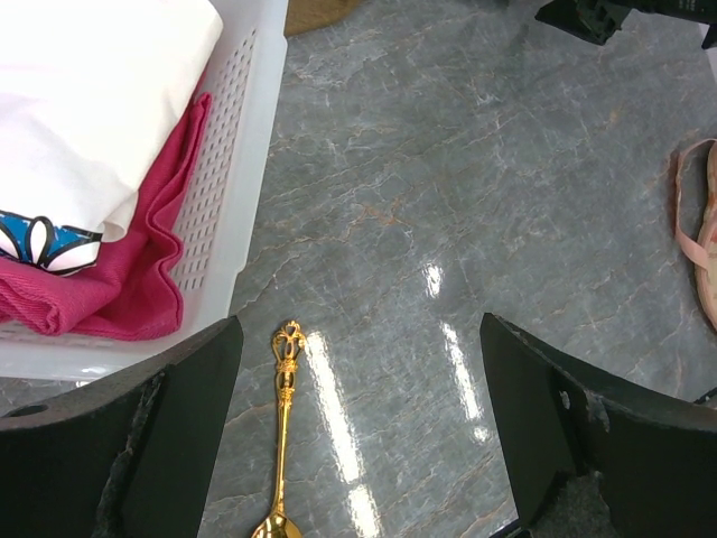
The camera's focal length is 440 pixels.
Range to the white basket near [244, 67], in millimeters? No need to be exact. Leave out the unit. -> 264
Q: lateral offset of the gold spoon from the end effector's fingertips. (Unit: millimeters) No need to be exact. Leave out the unit. Count right as positive. -> -57
Left/right offset of the white basket with respect to the end effector, in millimeters? No need to be exact. Leave out the unit. Positive means right. -> -71
Is the pink cloth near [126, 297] less than 230mm from the gripper's fingertips? Write 1 for yes and 0 for no. -> 1
What is the depth gap between the gripper fingertips and the gold spoon, along the approach direction only, in millimeters? No need to be exact. Leave out the unit. -> 91
